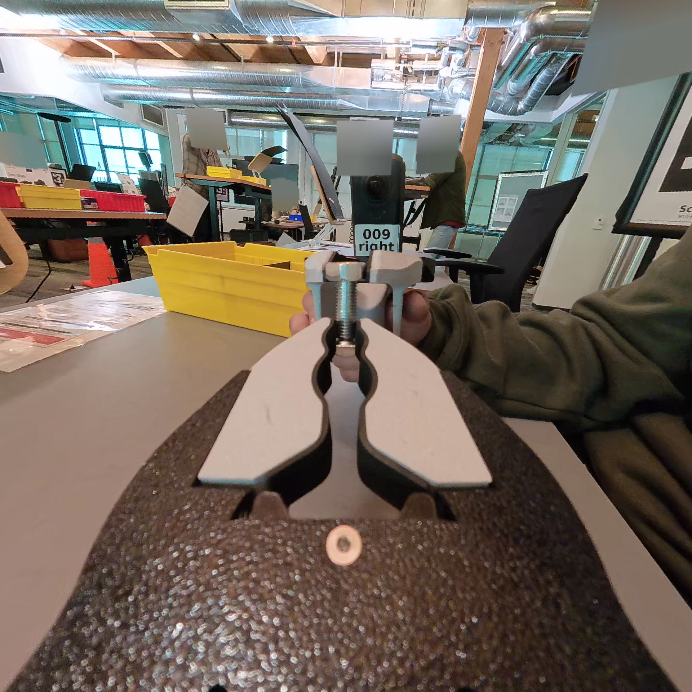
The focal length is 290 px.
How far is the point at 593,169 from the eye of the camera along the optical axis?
307.4cm

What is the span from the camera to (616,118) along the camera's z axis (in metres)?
2.877

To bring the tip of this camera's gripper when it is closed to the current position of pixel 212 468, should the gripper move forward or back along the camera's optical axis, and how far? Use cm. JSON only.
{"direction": "back", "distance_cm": 7.8}

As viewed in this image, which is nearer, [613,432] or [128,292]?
[613,432]

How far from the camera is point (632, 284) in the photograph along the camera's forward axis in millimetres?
305

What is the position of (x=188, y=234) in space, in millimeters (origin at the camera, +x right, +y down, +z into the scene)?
(-1705, -1206, 3138)

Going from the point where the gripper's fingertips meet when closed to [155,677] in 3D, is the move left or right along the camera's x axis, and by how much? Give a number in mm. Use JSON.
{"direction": "left", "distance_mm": 24}

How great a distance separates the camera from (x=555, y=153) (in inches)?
155.93

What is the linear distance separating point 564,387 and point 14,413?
1.637 feet

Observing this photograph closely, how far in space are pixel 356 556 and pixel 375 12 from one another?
4.186 metres

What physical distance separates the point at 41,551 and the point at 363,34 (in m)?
4.371

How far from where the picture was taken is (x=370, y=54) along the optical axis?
456.2 cm

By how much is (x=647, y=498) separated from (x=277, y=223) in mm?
4684

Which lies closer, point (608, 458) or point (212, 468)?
point (212, 468)

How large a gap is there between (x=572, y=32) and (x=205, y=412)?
4.033 meters

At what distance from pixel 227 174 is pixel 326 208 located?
248.1cm

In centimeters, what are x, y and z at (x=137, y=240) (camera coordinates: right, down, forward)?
(-323.2, -162.6, 449.2)

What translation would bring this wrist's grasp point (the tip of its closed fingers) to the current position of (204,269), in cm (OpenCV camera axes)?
(-20.6, -10.2, 28.1)

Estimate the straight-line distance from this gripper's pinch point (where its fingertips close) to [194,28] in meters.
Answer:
4.786

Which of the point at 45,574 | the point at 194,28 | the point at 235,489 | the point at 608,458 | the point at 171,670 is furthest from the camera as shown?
the point at 194,28

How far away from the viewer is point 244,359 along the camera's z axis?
36.0 centimetres

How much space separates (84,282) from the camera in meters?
2.888

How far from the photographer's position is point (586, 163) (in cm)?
317.5

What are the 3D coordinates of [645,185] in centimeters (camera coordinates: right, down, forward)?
(61.6, -33.0, 59.8)

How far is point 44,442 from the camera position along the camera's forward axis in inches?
8.51

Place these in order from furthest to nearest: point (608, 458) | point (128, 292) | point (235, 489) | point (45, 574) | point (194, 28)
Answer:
point (194, 28) → point (128, 292) → point (608, 458) → point (45, 574) → point (235, 489)
